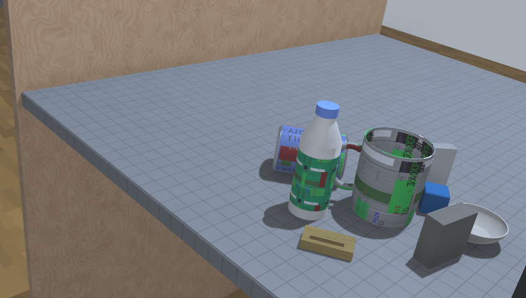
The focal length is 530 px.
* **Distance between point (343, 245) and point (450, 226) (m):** 0.134
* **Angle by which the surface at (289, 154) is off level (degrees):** 77
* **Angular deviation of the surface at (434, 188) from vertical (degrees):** 90
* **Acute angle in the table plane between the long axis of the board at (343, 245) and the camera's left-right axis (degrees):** 14
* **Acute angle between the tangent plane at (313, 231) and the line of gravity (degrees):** 90
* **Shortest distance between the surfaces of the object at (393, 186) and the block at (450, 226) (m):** 0.051
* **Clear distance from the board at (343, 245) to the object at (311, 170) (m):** 0.031
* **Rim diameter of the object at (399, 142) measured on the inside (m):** 0.095
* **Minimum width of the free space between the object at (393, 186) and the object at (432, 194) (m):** 0.011
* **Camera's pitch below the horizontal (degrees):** 27
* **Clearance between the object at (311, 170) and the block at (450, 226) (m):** 0.130
